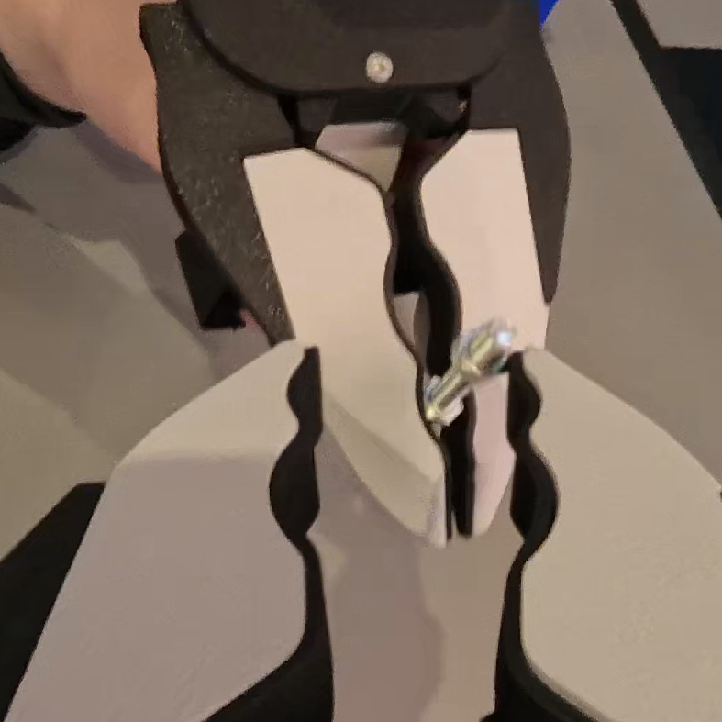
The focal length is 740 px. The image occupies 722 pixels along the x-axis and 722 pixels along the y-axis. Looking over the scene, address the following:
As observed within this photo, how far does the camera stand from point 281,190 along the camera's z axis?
15.4 cm

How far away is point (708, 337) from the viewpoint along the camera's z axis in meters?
0.413

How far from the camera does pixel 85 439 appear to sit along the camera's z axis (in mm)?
315

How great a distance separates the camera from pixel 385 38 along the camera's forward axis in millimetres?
159

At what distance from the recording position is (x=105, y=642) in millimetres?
72
